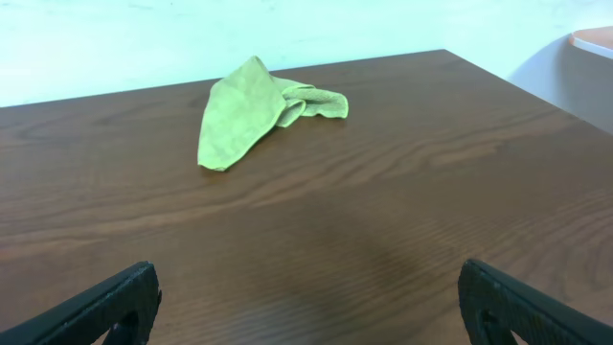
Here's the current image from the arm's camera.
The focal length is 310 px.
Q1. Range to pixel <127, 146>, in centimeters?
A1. Close to 41.6 cm.

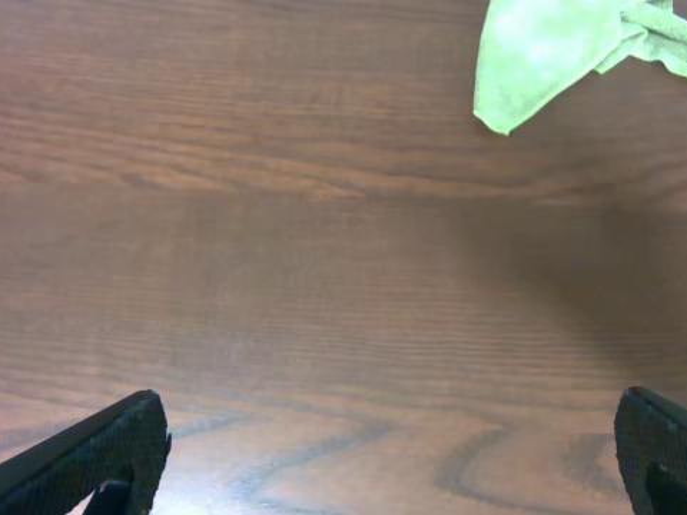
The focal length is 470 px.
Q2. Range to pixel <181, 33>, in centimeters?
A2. Close to 45.6 cm.

